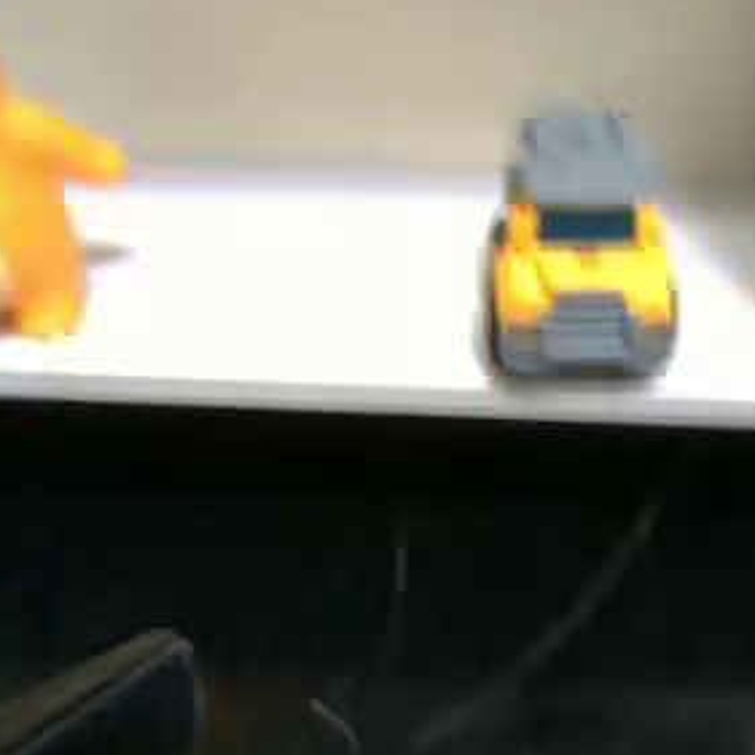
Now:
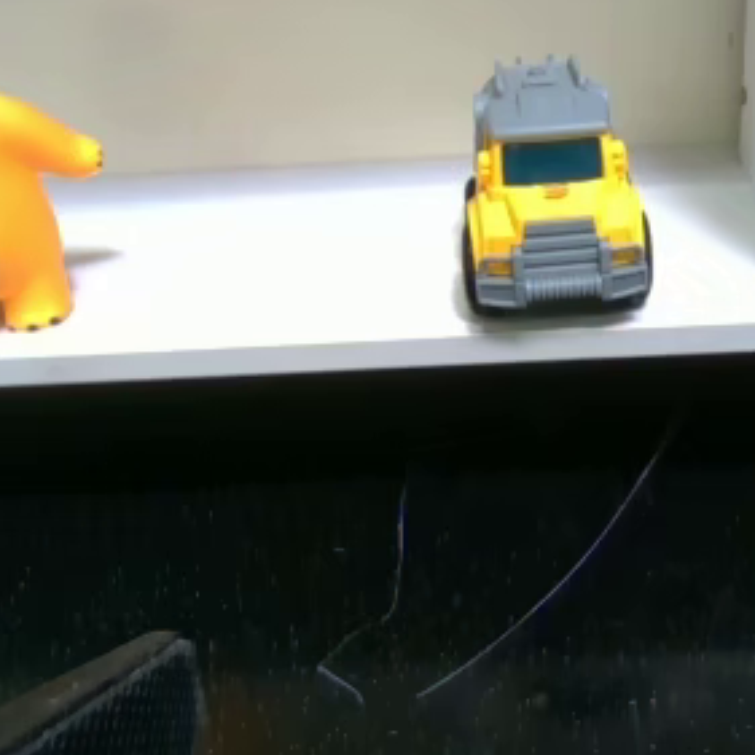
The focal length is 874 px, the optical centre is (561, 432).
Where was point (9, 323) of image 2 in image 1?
[19, 329]
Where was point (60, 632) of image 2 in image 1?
[58, 640]
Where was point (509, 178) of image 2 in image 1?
[543, 242]
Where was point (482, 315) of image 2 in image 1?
[501, 369]
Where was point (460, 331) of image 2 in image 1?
[477, 383]
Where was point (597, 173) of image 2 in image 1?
[631, 244]
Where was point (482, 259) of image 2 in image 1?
[507, 318]
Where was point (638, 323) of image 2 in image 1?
[657, 392]
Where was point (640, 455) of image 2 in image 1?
[643, 494]
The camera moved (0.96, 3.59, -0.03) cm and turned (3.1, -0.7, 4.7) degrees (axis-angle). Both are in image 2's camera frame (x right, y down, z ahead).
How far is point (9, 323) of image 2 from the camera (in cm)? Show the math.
In image 1: (19, 329)
Lens distortion: small
Without the rotation = (19, 329) rotated by (-3.1, 0.7, -4.7) degrees = (31, 421)
Parallax in y = 421 - 323 = 98 px
Pixels from centre = 421 - 432 = -11 px
Depth = (focal length * move down - pixels from centre * move ahead) / parallax = (874 * 3.59 - (-11) * (-0.03)) / 98 = (3137.66 - 0.33) / 98 = 3137.33 / 98 = 32.0 cm
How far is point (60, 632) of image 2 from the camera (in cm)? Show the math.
In image 1: (58, 640)
Lens distortion: small
Without the rotation = (58, 640) rotated by (-3.1, 0.7, -4.7) degrees = (85, 730)
Parallax in y = 730 - 632 = 98 px
Pixels from centre = 730 - 432 = 298 px
Depth = (focal length * move down - pixels from centre * move ahead) / parallax = (874 * 3.59 - 298 * (-0.03)) / 98 = (3137.66 - (-8.94)) / 98 = 3146.6 / 98 = 32.1 cm
